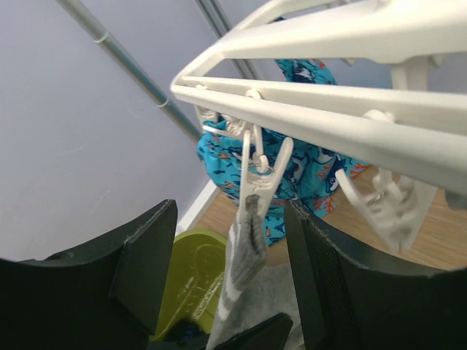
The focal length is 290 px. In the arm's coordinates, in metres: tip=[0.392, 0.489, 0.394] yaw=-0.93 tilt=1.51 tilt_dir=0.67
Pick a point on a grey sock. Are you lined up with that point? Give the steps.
Grey sock: at (244, 255)
Spot straight below the gripper: (251, 229)
Gap right in the image ≈ -0.005 m
Gap up in the image ≈ -0.015 m
Image right, in the arm's axes = (cos(yaw), sin(yaw)) = (cos(-0.93), sin(-0.93)) = (0.598, -0.802)
Image up, in the arm's axes = (-sin(yaw), cos(yaw)) = (0.802, 0.598)
Move = gap right × image right + gap up × image up = -0.005 × (0.598, -0.802) + (-0.015) × (0.802, 0.598) = (-0.015, -0.005) m
New position = tip + move = (0.392, 0.489) + (-0.015, -0.005) = (0.377, 0.484) m
Length of the move = √((-0.015)² + (-0.005)²) = 0.016 m
Lined up (within 0.02 m)? 0.016 < 0.02, so yes
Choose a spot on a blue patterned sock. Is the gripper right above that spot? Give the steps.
Blue patterned sock: at (306, 168)
Spot straight below the gripper: (251, 229)
Gap right in the image ≈ 0.001 m
Gap up in the image ≈ 0.187 m
Image right, in the arm's axes = (cos(yaw), sin(yaw)) = (cos(-0.93), sin(-0.93)) = (0.598, -0.802)
Image up, in the arm's axes = (-sin(yaw), cos(yaw)) = (0.802, 0.598)
Move = gap right × image right + gap up × image up = 0.001 × (0.598, -0.802) + 0.187 × (0.802, 0.598) = (0.151, 0.111) m
New position = tip + move = (0.392, 0.489) + (0.151, 0.111) = (0.543, 0.600) m
Length of the move = √(0.151² + 0.111²) = 0.187 m
Lined up (within 0.02 m)? 0.187 ≥ 0.02, so no
